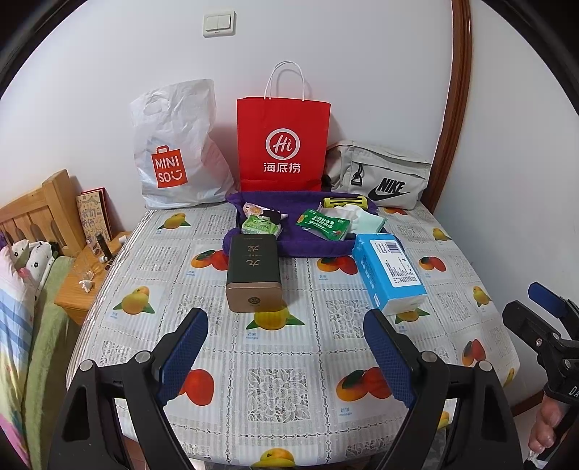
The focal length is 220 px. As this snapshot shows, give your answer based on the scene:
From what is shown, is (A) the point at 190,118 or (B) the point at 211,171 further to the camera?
(B) the point at 211,171

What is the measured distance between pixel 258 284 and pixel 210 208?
0.330 meters

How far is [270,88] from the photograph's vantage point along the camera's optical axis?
1.653ft

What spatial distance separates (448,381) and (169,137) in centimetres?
54.8

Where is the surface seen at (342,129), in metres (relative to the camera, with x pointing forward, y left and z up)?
(0.606, -0.178, 0.381)

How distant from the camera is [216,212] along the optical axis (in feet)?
1.769

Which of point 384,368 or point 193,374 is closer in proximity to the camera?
point 384,368

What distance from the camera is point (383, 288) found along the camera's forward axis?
0.322m

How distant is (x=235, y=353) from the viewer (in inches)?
11.17

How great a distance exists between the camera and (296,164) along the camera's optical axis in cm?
54.7

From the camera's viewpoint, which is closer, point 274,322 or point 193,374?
point 193,374

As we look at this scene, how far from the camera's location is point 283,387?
254 mm

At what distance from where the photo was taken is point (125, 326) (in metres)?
0.282

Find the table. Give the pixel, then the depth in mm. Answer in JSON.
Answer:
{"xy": [267, 394], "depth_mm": 244}

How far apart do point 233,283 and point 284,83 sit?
56.0 cm

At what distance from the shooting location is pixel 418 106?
0.543 metres

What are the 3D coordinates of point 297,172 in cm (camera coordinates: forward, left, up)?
(56.4, -3.2, 20.7)

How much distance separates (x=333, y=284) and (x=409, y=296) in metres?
0.139
